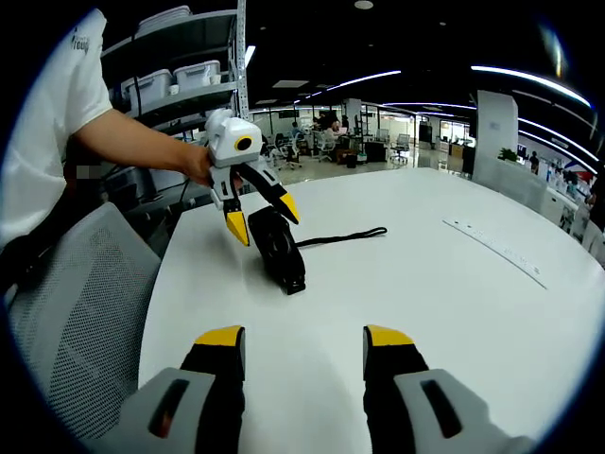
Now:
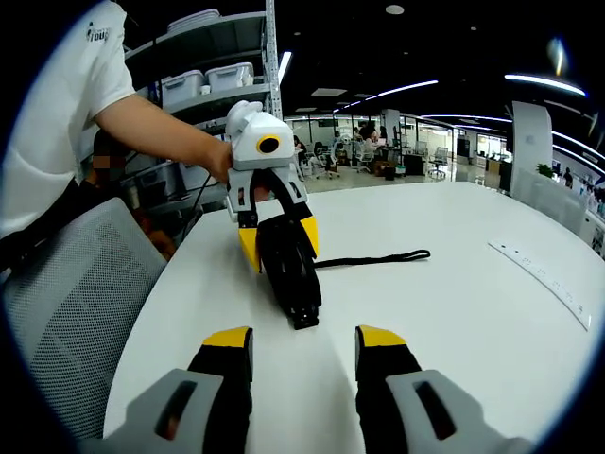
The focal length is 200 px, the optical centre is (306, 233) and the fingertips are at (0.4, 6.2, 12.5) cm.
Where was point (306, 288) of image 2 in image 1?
[293, 262]
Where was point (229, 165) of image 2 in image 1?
[209, 164]
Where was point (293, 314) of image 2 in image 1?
[285, 283]
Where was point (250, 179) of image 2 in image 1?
[229, 173]
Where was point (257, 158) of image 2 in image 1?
[235, 155]
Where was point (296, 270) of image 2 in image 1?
[283, 249]
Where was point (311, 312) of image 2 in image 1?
[299, 280]
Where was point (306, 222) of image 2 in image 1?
[286, 199]
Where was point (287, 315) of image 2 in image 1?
[280, 285]
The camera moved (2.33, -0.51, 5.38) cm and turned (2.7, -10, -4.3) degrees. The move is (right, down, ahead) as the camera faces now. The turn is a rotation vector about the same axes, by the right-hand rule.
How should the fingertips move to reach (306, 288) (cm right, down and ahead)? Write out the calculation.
Match in image 1: (293, 262)
Lens distortion: small
Corrected for the turn = (293, 262) rotated by (-2.7, 10, 4.3) degrees = (325, 272)
Parallax in x = 325 - 306 = 19 px
Pixels from centre = 325 - 306 = 19 px
Depth = (focal length · move right - pixels from centre · move ahead) / parallax = (200 · 2.33 - 19 · 5.38) / 19 = (466 - 102.22) / 19 = 363.78 / 19 = 19.1 cm
Right of the camera ≈ 0.1 cm
Down from the camera ≈ 5.5 cm
From the fingertips = (right, down, depth) - fingertips = (0.1, 5.5, 19.1) - (0.4, 6.2, 12.5) = (-0.3, -0.7, 6.6) cm
Between the fingers? no
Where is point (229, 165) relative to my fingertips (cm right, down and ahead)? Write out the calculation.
Match in image 1: (209, 164)
Lens distortion: too large to triangulate
Depth ≈ 26.3 cm
Right of the camera ≈ -11.1 cm
Down from the camera ≈ -9.9 cm
From the fingertips = (right, down, depth) - fingertips = (-11.1, -9.9, 26.3) - (0.4, 6.2, 12.5) = (-11.5, -16.1, 13.8) cm
Between the fingers? no
